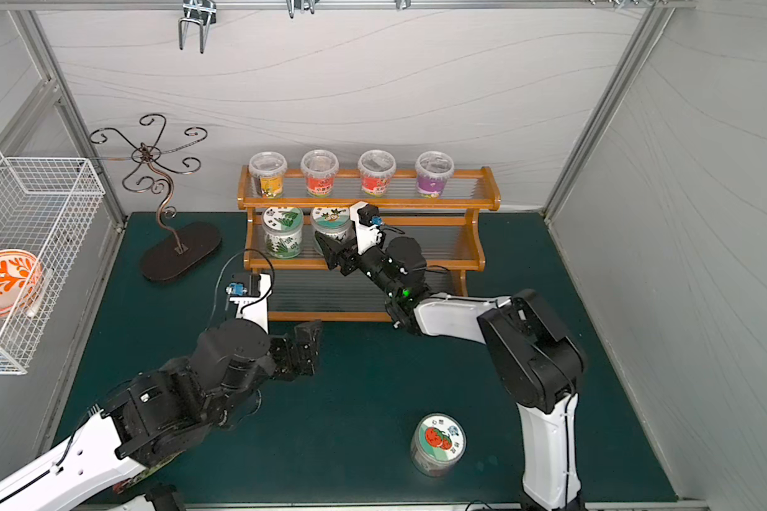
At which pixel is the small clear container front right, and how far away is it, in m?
(434, 167), 0.842 m
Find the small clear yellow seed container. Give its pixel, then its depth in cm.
(268, 168), 82.8 cm
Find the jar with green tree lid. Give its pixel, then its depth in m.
(283, 224), 0.895 m
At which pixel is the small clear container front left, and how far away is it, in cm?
(376, 167), 83.9 cm
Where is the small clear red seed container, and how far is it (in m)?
(319, 167), 0.837 m
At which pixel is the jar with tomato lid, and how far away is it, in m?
(438, 443), 0.770 m
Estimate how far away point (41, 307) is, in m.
0.677
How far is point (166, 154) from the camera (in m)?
0.897
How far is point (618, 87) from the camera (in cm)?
97.4
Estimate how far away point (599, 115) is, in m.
1.030
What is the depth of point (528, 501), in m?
0.676
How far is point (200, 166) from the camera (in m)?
0.867
